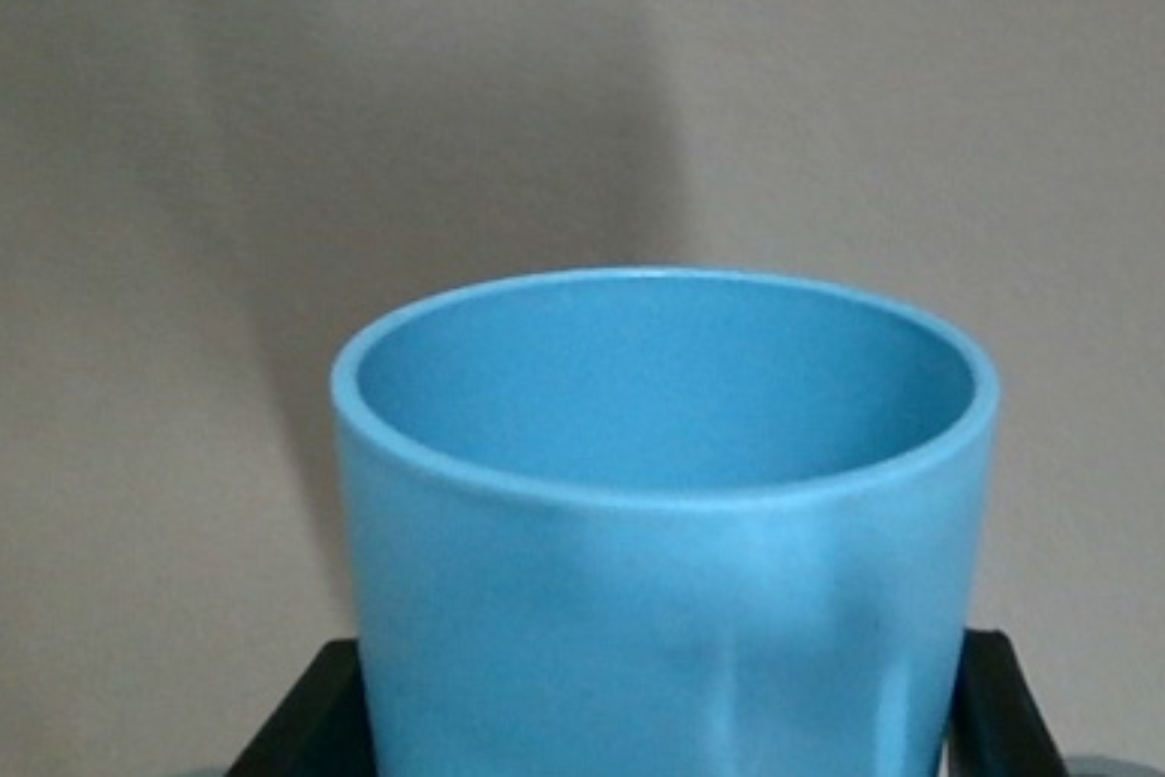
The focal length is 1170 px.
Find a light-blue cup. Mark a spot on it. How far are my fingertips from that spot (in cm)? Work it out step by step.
Where the fingertips would meet: pixel (668, 682), depth: about 16.4 cm
Light-blue cup: pixel (666, 507), depth: about 10.7 cm
Ahead = object depth - fingertip depth = 10.7 - 16.4 = -5.7 cm
Right of the fingertips: about 0.4 cm
Down from the fingertips: about -3.7 cm
Distance = sqrt(ahead^2 + right^2 + down^2) = sqrt((-5.7)^2 + 0.4^2 + (-3.7)^2) = 6.8 cm
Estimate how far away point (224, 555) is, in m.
0.211
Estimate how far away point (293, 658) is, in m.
0.215
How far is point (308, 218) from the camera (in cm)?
20.5
